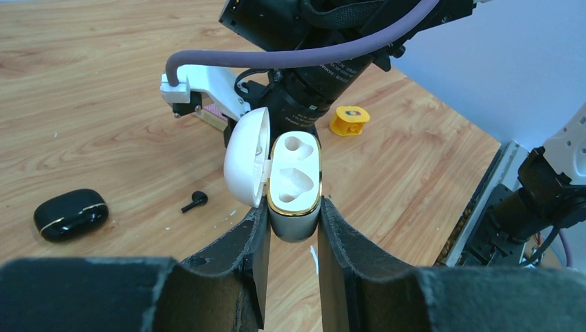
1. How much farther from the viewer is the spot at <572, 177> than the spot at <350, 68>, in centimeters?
11.4cm
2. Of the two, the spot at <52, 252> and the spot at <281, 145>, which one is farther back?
the spot at <52, 252>
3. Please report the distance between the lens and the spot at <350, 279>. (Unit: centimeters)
6.4cm
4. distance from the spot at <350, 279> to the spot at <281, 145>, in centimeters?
8.7cm
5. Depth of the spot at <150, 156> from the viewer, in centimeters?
35.5cm
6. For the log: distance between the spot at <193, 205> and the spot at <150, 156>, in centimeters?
8.9cm
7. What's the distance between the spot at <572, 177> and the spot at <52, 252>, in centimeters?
55.1cm
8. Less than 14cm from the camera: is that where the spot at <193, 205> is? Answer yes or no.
no
